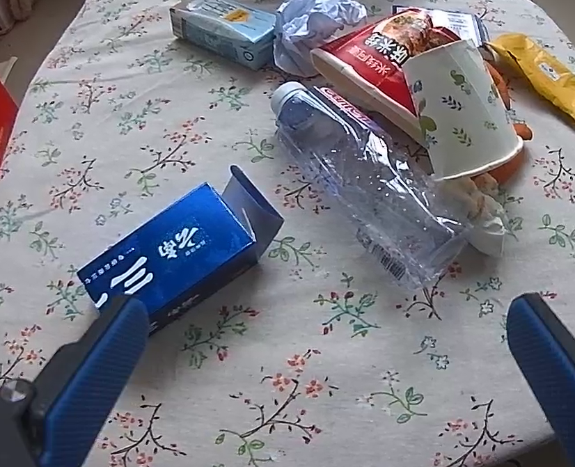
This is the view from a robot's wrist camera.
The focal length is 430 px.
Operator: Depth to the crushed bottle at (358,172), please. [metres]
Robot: 0.256 m
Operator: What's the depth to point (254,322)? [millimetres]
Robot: 268 mm
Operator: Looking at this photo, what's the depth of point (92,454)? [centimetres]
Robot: 23.0 cm
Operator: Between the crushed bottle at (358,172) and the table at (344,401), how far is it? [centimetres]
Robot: 13.9 cm
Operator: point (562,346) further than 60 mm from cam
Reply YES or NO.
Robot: YES
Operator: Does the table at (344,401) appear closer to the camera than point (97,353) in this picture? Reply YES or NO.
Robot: NO
